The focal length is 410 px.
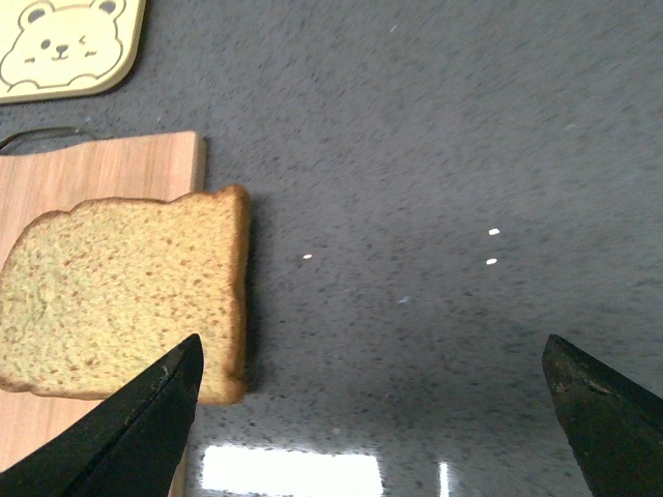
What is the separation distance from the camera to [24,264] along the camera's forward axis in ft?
0.80

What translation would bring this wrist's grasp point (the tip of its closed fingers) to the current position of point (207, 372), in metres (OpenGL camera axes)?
(-0.069, -0.036, -0.101)

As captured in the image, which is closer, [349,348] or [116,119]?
[349,348]

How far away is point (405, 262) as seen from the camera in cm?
23.0

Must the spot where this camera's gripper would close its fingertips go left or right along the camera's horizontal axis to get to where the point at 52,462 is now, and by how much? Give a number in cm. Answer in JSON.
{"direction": "left", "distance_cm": 5.0}

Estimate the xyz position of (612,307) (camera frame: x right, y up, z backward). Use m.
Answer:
(0.141, -0.027, -0.206)

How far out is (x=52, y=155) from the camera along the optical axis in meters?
0.28

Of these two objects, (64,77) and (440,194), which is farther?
(64,77)

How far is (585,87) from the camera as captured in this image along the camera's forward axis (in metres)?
0.24

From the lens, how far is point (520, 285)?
21.6cm

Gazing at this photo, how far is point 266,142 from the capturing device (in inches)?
10.58

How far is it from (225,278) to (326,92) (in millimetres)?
143

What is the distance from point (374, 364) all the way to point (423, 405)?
0.03m

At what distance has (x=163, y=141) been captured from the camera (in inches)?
10.44

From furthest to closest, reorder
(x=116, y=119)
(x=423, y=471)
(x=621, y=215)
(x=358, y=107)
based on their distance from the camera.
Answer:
(x=116, y=119) > (x=358, y=107) > (x=621, y=215) > (x=423, y=471)

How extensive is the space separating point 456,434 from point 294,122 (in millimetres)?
206

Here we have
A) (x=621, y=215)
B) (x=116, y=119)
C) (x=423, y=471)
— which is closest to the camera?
(x=423, y=471)

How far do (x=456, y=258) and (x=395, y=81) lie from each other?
0.12 metres

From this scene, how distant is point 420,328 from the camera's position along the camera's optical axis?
0.22 metres

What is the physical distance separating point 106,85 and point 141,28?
0.05 meters

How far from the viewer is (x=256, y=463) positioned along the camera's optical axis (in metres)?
0.21

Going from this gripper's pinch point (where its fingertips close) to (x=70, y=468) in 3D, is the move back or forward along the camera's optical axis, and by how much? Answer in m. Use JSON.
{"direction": "back", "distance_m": 0.040}

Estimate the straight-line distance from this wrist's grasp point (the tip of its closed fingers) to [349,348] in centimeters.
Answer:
12.4

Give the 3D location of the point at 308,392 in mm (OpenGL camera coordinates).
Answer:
(-13, -74, -218)

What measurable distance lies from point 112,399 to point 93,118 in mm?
289

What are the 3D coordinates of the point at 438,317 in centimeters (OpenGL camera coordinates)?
(5.6, -3.4, -21.8)

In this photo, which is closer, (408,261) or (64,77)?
(408,261)
